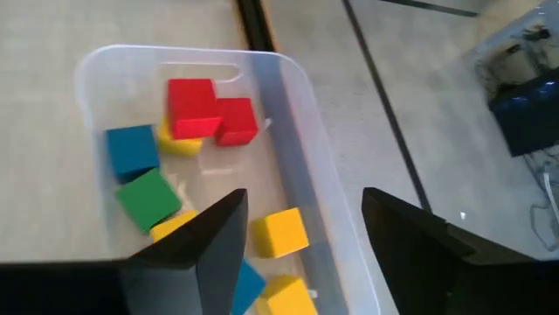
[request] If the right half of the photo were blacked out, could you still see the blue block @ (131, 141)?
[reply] Yes
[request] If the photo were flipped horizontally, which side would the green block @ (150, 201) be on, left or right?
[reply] Right
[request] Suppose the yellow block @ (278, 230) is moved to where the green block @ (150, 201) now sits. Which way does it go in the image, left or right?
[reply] Left
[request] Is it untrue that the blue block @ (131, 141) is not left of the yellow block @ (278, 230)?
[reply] Yes
